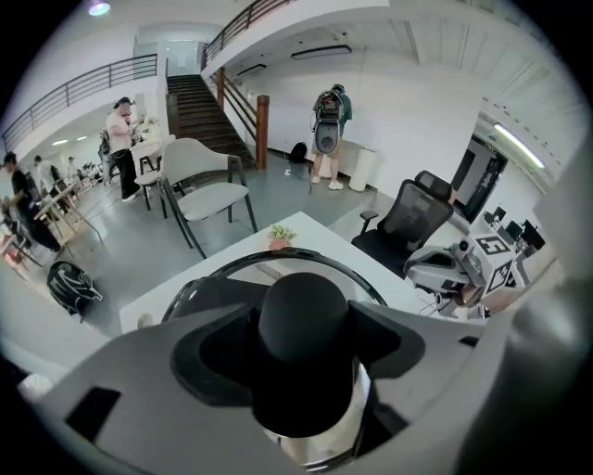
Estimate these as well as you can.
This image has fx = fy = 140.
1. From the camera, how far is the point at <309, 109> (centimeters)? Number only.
239.5
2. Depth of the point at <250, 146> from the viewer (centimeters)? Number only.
363.3
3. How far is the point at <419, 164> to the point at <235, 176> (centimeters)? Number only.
308.0
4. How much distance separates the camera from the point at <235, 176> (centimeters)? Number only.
222.2
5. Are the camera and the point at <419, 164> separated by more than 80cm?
Yes.
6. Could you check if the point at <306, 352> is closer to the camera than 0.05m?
No.
